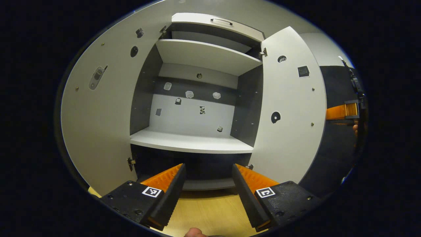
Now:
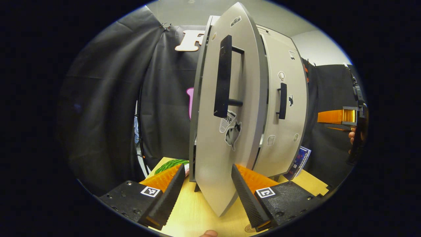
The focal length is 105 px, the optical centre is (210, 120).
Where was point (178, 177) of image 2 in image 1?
on the gripper
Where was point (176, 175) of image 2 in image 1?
on the gripper
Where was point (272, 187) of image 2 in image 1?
on the gripper
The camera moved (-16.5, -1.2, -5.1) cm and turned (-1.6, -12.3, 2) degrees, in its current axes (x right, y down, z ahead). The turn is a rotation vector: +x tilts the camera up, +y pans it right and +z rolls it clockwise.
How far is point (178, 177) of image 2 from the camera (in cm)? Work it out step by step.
In image 1: it moves with the camera, so can't triangulate
Depth by eye ≈ 10.2 cm
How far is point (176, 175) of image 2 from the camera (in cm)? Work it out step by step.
In image 1: it moves with the camera, so can't triangulate
Depth by eye ≈ 10.1 cm
